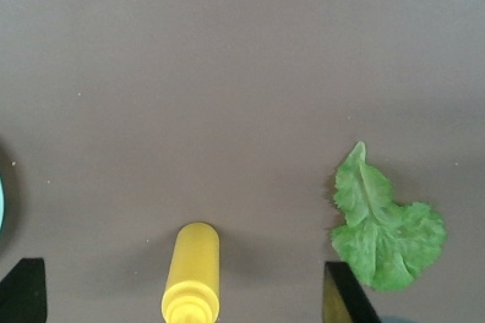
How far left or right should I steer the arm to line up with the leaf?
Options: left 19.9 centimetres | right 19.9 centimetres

right 19.9 centimetres

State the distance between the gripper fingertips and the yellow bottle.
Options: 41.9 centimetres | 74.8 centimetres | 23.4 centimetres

23.4 centimetres

